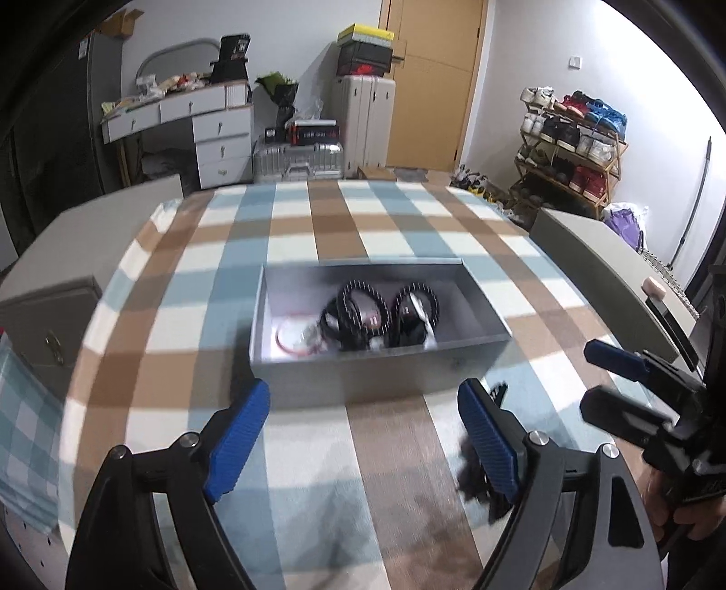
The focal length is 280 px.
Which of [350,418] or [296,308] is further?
[296,308]

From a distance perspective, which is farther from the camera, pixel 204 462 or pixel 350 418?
pixel 350 418

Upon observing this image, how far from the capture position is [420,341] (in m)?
0.21

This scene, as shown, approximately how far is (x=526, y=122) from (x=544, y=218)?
1267 mm

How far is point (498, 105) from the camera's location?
5.304 feet

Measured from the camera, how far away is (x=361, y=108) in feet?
4.24

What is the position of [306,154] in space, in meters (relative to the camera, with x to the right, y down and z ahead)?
(-0.291, -0.788, 1.235)

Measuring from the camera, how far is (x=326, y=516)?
0.14 metres

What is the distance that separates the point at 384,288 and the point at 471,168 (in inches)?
98.37

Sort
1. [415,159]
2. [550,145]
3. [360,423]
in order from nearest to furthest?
1. [360,423]
2. [550,145]
3. [415,159]

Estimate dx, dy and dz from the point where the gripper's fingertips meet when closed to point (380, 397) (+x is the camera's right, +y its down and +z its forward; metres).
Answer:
(0.013, 0.031, 0.073)

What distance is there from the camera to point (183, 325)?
241 millimetres

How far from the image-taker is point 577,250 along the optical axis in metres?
0.41

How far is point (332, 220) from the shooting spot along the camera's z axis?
0.42 meters

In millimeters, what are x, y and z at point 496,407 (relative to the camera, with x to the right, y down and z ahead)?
(47, 34, 87)

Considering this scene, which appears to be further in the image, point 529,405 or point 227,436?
point 529,405

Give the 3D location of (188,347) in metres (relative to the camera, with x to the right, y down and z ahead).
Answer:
(-0.163, 0.035, 0.223)

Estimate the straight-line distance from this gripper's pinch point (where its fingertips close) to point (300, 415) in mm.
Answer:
91

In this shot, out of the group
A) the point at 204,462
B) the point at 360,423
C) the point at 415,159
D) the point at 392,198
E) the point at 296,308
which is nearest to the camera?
the point at 204,462

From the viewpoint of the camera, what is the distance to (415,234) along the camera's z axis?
1.337ft

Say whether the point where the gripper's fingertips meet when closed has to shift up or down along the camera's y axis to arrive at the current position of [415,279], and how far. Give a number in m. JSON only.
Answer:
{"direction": "up", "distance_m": 0.063}

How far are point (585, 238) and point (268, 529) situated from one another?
64.6cm

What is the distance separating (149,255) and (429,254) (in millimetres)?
410

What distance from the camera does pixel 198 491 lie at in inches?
1.98

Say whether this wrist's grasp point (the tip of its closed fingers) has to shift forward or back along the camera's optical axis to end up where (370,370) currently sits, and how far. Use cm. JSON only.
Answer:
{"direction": "forward", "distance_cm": 4.2}

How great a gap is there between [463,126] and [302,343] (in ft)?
8.43

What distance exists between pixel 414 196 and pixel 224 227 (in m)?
0.36
